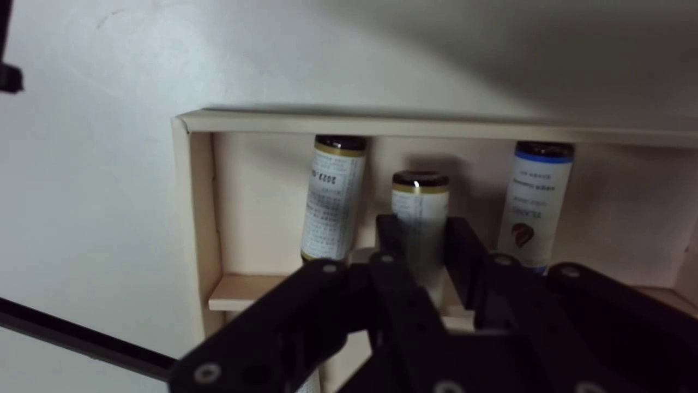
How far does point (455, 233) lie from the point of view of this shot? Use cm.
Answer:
Depth: 15 centimeters.
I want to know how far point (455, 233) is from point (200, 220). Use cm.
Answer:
11 centimeters
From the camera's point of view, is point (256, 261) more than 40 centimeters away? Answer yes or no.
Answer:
no
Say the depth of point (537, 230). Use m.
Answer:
About 0.18 meters from the camera.
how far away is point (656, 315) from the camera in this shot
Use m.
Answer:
The camera is 0.10 meters from point (656, 315).
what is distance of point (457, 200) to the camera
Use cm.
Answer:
It's 20 centimeters away.
